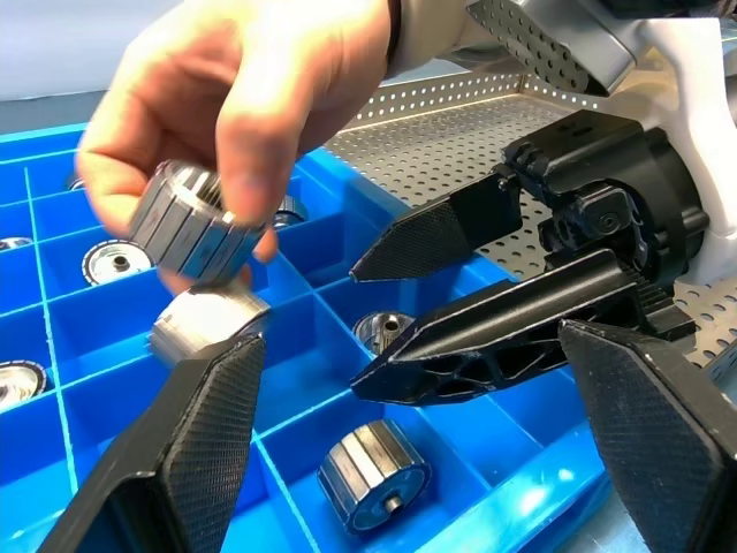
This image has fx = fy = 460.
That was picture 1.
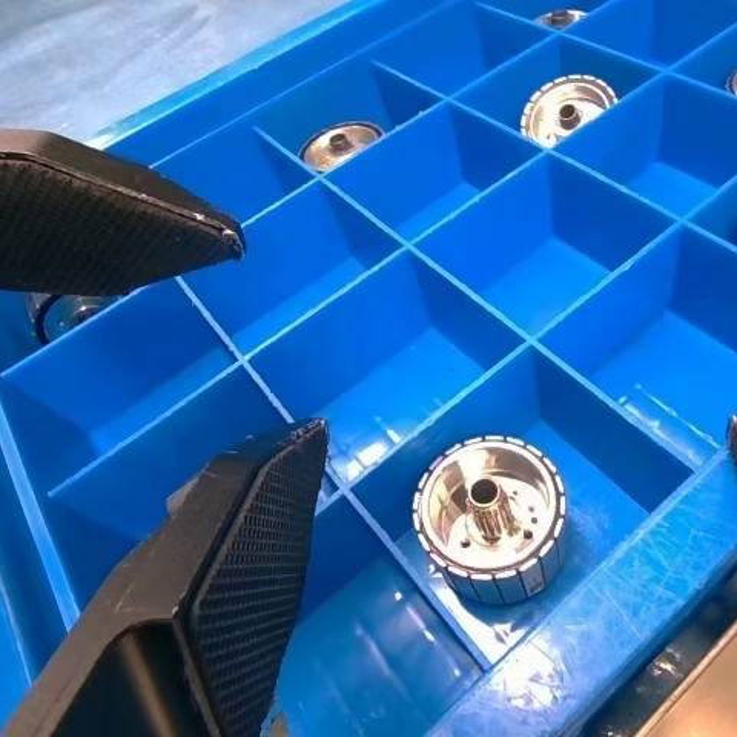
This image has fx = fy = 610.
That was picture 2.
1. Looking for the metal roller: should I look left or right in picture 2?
right
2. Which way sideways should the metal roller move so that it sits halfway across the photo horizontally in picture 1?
right
